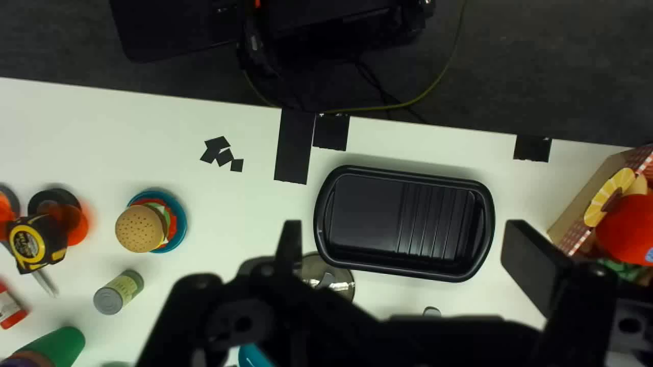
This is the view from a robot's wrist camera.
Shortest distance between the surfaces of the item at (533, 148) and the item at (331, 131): 23.9 cm
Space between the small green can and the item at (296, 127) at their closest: 26.8 cm
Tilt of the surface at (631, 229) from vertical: 26°
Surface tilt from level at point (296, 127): 1°
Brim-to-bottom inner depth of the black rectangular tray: 2.5 cm
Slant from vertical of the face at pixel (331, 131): 88°
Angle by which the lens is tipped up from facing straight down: 11°
